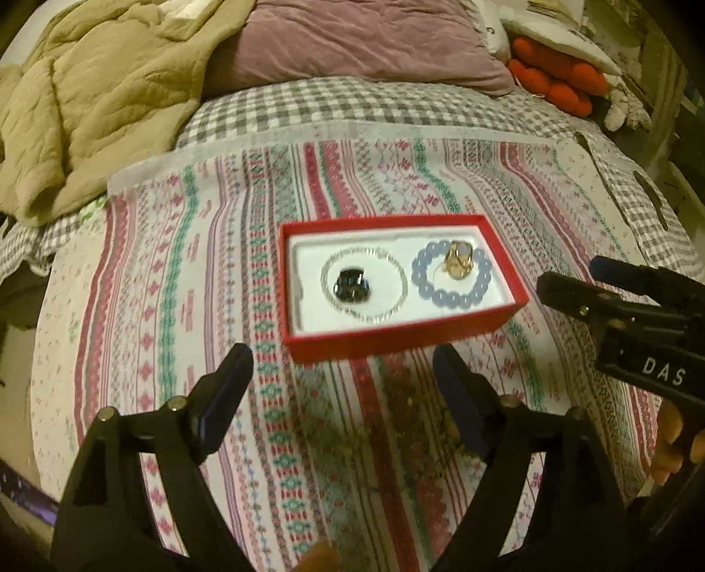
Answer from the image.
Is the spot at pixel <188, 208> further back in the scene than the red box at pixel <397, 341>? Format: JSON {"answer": true}
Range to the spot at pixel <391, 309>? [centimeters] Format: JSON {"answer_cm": 18.5}
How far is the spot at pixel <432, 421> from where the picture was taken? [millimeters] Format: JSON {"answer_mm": 173}
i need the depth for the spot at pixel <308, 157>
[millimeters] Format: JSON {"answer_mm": 318}
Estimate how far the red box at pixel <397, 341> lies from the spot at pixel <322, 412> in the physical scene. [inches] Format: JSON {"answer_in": 2.9}
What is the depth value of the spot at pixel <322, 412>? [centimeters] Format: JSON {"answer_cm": 17.6}
